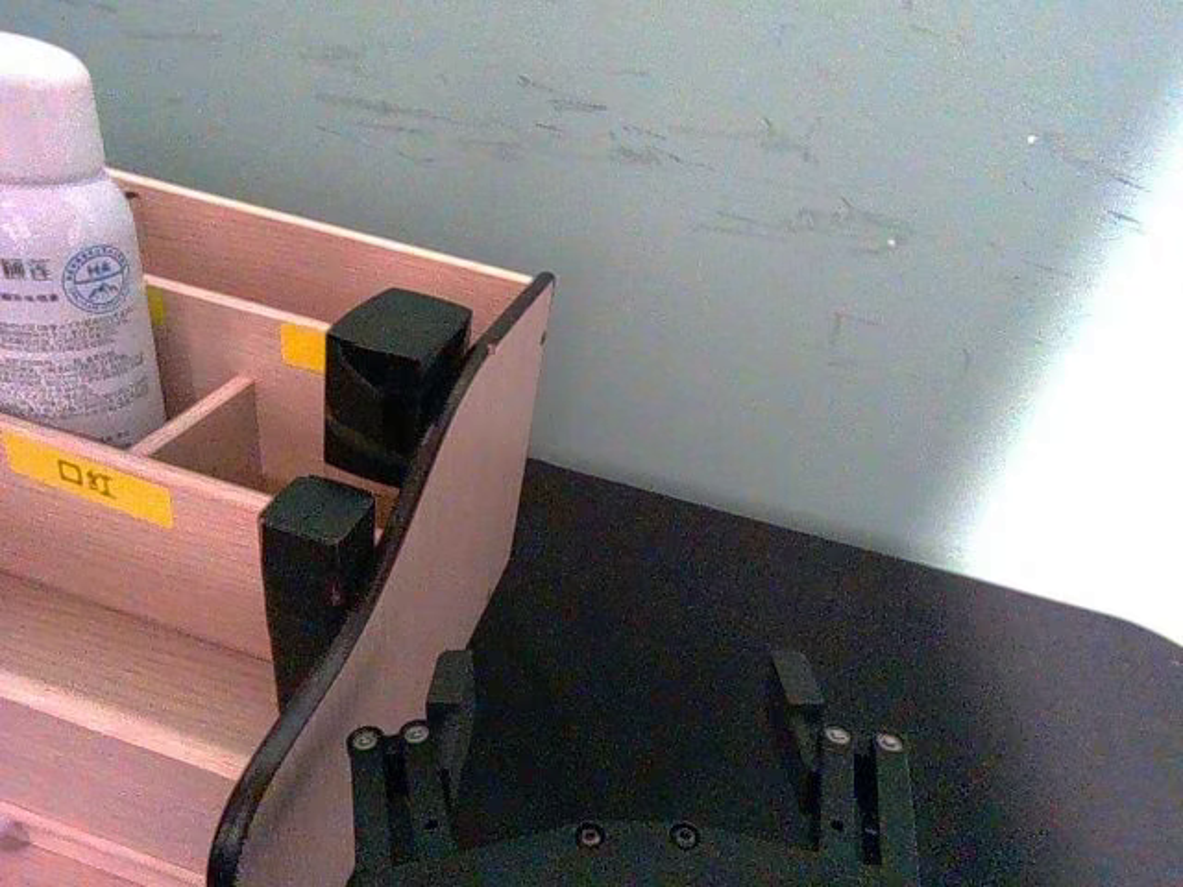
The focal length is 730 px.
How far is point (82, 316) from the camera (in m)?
0.192
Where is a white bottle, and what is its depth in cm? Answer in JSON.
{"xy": [80, 374], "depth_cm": 19.9}
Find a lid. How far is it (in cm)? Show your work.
Pixel: (50, 139)
Opposite edges: (52, 47), (52, 182)
Span in the image = 182 − 47 = 135 px
Actual span ≈ 3.2 cm
Depth = focal length × actual span ÷ span in the image = 730 × 3.2 ÷ 135 = 17.3 cm
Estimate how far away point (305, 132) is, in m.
0.349
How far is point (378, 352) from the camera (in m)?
0.175
